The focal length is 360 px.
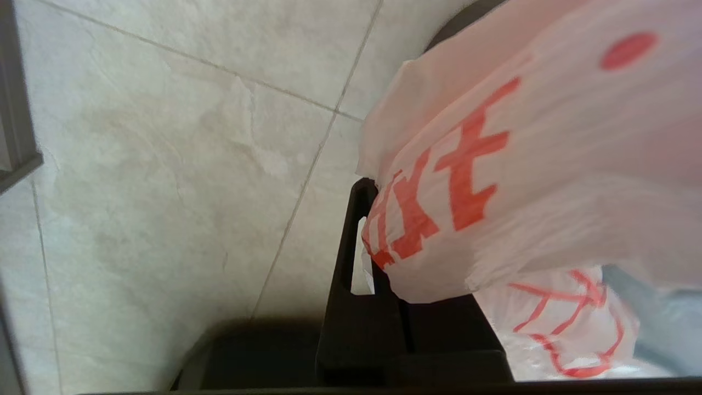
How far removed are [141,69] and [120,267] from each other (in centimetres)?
29.4

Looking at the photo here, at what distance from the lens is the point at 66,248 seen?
485 millimetres

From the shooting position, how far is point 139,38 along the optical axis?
34.3 centimetres

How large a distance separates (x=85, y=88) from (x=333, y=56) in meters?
0.26

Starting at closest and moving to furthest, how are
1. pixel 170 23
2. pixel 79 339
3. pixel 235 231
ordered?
1. pixel 170 23
2. pixel 235 231
3. pixel 79 339

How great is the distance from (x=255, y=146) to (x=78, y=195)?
0.23 meters

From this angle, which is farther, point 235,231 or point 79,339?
point 79,339

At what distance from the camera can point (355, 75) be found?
37.1 centimetres

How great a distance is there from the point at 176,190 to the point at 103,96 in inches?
4.94

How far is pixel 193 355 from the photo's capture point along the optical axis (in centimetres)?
57.6

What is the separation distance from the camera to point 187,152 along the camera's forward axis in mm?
415

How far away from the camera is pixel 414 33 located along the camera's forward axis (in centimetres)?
35.2

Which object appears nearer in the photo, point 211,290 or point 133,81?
point 133,81

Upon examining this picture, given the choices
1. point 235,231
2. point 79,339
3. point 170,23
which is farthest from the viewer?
point 79,339

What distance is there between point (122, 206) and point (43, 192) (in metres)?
0.09

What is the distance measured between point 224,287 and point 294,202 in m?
0.19

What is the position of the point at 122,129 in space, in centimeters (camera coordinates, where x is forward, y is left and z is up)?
(39.6, 25.5, 8.0)

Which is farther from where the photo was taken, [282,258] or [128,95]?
[282,258]

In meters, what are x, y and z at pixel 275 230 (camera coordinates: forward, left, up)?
(0.484, 0.104, -0.039)

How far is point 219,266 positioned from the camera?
513mm

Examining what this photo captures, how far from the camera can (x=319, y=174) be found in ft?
1.45

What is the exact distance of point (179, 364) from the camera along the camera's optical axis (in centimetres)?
64.3

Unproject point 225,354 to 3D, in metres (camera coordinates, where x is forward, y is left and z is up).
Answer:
(0.515, 0.183, -0.219)
